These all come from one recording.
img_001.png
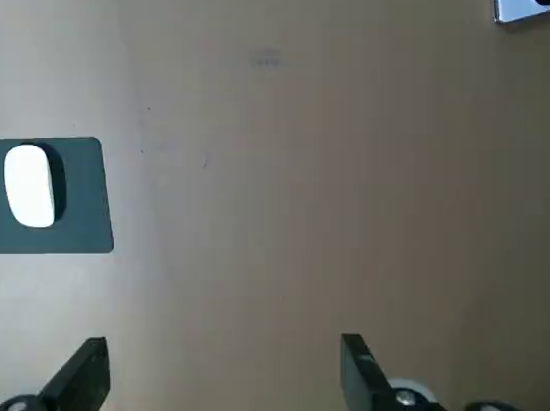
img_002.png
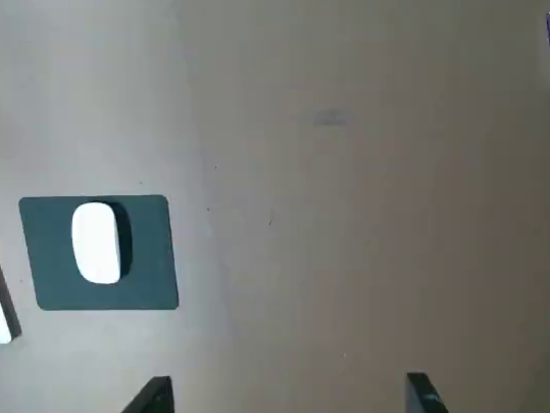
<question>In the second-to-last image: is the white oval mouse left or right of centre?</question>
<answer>left</answer>
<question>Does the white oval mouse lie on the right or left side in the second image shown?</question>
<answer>left</answer>
